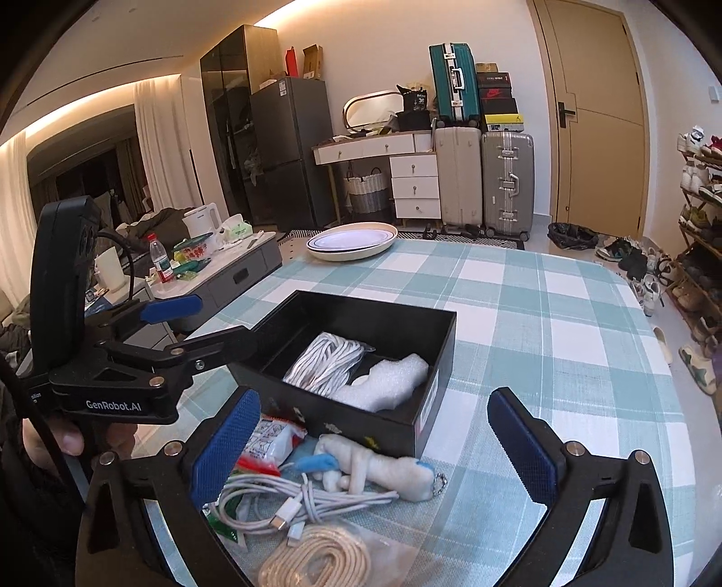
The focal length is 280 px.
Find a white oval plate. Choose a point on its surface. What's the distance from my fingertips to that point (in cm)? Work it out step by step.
Where the fingertips would meet: pixel (377, 389), depth ≈ 12.9 cm
White oval plate: pixel (352, 239), depth ≈ 61.3 cm
Forward = object depth − fingertip depth = 61.3 − 12.9 = 48.4 cm
Right of the fingertips ≈ -5.2 cm
Down from the fingertips ≈ -20.3 cm
Straight-line distance = √(forward² + right² + down²) = √(48.4² + (-5.2)² + (-20.3)²) = 52.7 cm
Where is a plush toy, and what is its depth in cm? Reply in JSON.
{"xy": [337, 455], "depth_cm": 17.9}
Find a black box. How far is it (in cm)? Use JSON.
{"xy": [400, 331], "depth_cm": 26.4}
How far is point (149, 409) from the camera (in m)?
0.08
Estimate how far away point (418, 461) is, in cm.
16.4
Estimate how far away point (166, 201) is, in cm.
253.7
